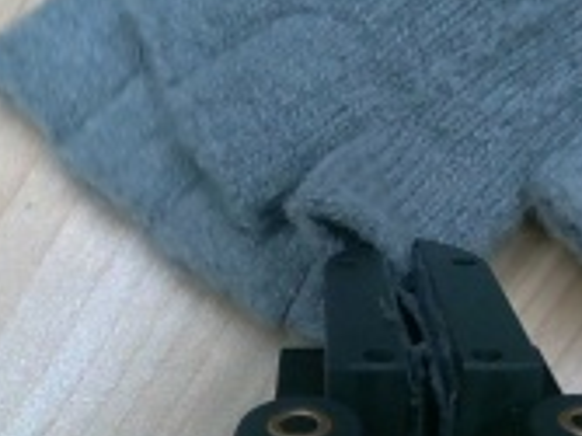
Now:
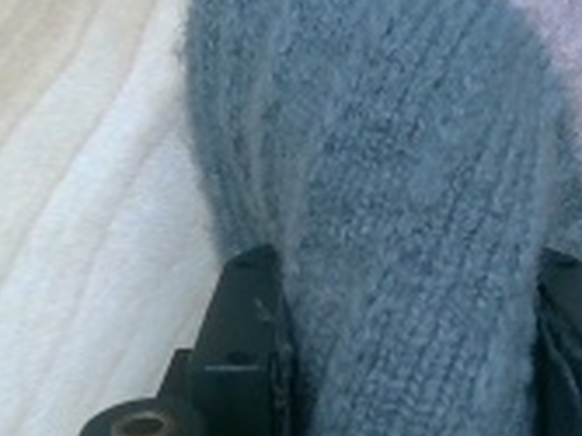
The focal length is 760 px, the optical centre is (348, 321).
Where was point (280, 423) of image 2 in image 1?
on the gripper
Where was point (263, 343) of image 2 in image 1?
on the gripper
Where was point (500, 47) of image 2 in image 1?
out of view
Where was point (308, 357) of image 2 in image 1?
moved
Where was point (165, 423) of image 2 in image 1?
on the gripper
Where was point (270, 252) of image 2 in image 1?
on the gripper
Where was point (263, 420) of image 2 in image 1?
on the gripper
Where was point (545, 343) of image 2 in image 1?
on the gripper
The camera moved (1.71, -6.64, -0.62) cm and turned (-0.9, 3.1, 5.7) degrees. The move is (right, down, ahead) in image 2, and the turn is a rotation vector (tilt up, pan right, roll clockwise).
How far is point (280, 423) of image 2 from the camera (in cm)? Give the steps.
In image 1: it moves with the camera, so can't triangulate
Estimated depth ≈ 7.5 cm
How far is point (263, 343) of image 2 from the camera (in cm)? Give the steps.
In image 1: it moves with the camera, so can't triangulate
Estimated depth ≈ 7.3 cm
